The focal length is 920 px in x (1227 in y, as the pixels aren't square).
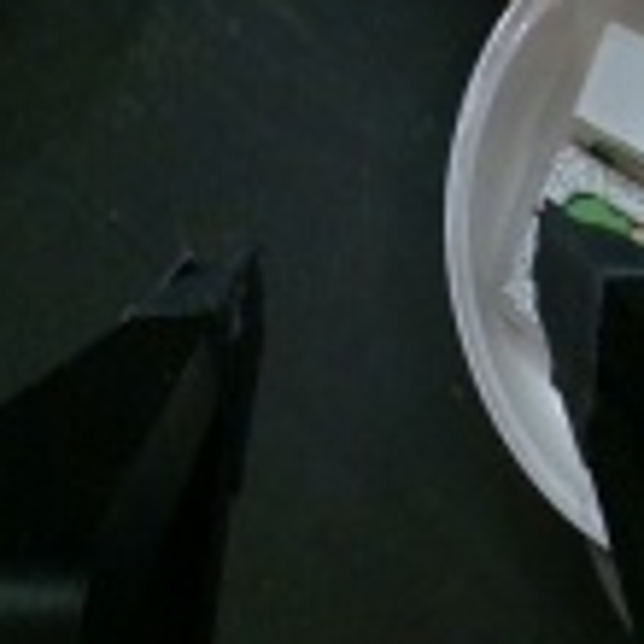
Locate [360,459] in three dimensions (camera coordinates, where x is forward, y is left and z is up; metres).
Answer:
(0.284, -0.012, -0.030)

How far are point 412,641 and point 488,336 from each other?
7.6 centimetres

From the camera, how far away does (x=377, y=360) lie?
0.284m

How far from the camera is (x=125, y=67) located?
314mm

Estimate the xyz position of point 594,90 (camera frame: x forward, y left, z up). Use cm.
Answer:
(23.6, -7.2, 4.5)

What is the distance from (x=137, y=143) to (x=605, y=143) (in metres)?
0.155

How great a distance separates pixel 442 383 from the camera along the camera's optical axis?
0.279m

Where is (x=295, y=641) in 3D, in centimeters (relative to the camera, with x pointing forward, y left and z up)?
(28.7, 0.8, -7.1)

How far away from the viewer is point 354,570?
28.3 cm

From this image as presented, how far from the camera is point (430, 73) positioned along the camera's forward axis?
0.284m

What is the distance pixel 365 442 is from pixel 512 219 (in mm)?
70

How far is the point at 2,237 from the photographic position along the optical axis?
0.323m

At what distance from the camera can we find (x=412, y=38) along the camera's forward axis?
286mm

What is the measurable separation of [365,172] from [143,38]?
88mm

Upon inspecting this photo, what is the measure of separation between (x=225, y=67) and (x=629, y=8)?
13.2 cm

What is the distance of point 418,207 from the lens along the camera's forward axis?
283 mm

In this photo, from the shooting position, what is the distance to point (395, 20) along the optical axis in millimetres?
288
